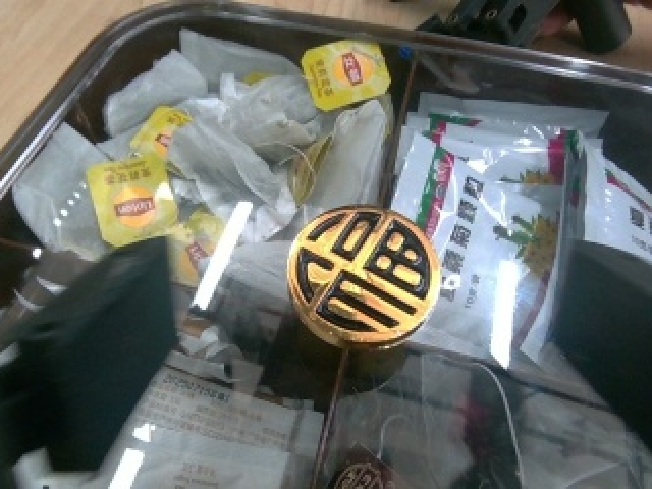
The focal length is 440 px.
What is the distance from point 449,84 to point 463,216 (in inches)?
3.01

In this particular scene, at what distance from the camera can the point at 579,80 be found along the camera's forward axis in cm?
17.3

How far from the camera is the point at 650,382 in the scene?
7.1 cm

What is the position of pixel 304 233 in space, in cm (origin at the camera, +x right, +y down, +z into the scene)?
(-0.5, -0.2, 9.8)

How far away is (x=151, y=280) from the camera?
8.4cm

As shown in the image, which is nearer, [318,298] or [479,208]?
[318,298]

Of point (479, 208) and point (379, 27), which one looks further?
point (379, 27)

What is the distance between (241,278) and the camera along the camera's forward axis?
137 millimetres

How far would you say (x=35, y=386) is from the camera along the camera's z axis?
6.2cm

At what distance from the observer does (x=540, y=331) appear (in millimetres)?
129

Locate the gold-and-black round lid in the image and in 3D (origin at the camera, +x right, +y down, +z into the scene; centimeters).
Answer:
(361,276), at (0.8, 0.7, 9.5)

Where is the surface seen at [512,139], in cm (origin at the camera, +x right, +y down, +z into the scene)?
(8.0, -4.5, 18.9)

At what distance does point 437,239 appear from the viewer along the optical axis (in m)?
0.142

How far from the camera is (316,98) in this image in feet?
0.589

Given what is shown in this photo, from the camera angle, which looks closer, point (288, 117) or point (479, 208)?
point (479, 208)

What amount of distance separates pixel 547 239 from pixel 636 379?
0.278 ft

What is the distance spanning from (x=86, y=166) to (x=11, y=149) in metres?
0.023

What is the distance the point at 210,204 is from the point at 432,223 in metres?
0.078
